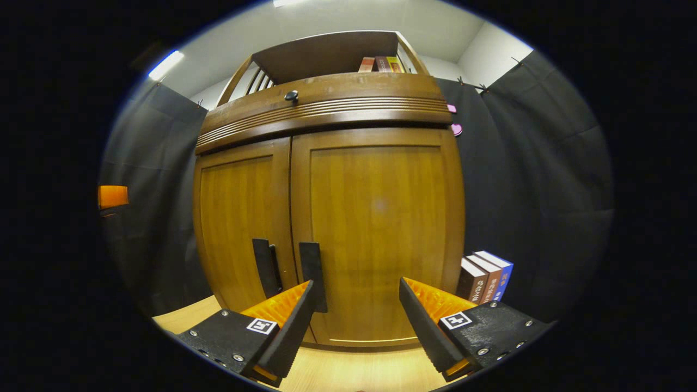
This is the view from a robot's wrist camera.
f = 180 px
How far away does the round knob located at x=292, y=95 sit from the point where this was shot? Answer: approx. 25 cm
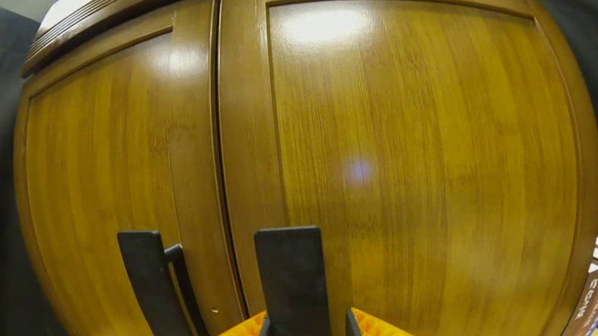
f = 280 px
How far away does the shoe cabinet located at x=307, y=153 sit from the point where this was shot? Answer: approx. 15 cm
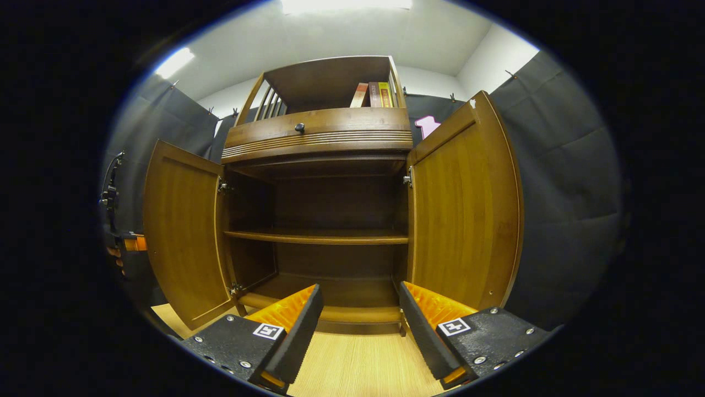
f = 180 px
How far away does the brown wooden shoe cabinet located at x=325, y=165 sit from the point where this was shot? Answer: approx. 49 cm
